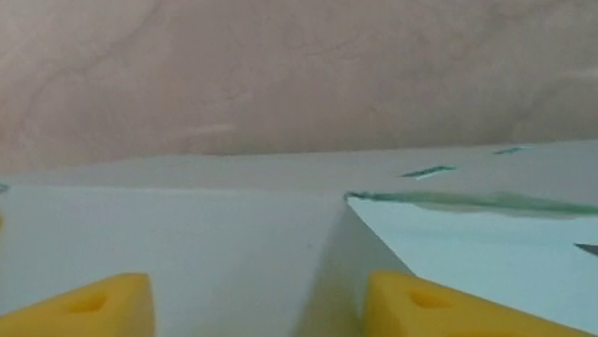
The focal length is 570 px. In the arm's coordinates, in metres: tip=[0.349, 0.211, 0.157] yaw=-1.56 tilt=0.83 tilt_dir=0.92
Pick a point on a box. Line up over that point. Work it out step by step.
Box: pixel (269, 288)
Where the gripper would land: (276, 292)
Error right in the picture: about -0.003 m
Error up in the picture: about 0.000 m
Picture right, in the arm's axes = (cos(yaw), sin(yaw)) = (cos(-1.56), sin(-1.56)) = (0.011, -1.000)
Picture up, in the arm's axes = (-sin(yaw), cos(yaw)) = (1.000, 0.011)
Move = error right * picture right + error up * picture up = -0.003 * (0.011, -1.000) + 0.000 * (1.000, 0.011) = (0.000, 0.003) m
New position = tip + move = (0.349, 0.211) + (0.000, 0.003) = (0.349, 0.214) m
Length of the move = sqrt(0.000^2 + 0.003^2) = 0.003 m
Lined up already (within 0.02 m)? 0.003 < 0.02, so yes
